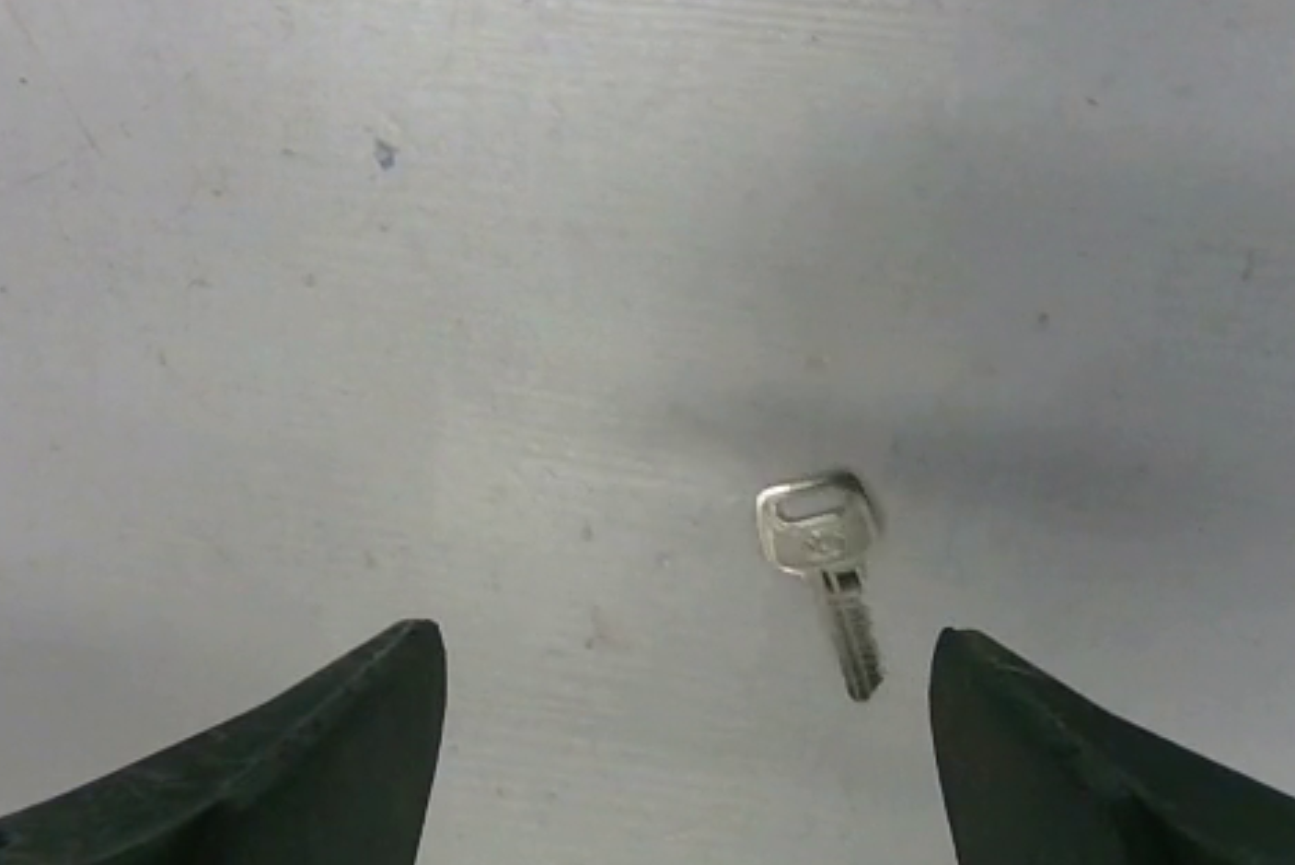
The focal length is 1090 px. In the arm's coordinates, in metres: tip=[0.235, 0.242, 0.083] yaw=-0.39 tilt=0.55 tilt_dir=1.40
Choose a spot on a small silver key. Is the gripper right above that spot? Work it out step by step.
Small silver key: at (818, 523)
Spot straight below the gripper: (742, 474)
Offset right in the image ≈ 0.016 m
Offset up in the image ≈ -0.010 m
Image right, in the arm's axes = (cos(yaw), sin(yaw)) = (cos(-0.39), sin(-0.39)) = (0.925, -0.380)
Image up, in the arm's axes = (-sin(yaw), cos(yaw)) = (0.380, 0.925)
Move = offset right * image right + offset up * image up = 0.016 * (0.925, -0.380) + (-0.010) * (0.380, 0.925) = (0.011, -0.015) m
New position = tip + move = (0.235, 0.242) + (0.011, -0.015) = (0.246, 0.227) m
Length of the move = sqrt(0.011^2 + (-0.015)^2) = 0.019 m
Lined up (within 0.02 m)? 0.019 < 0.02, so yes
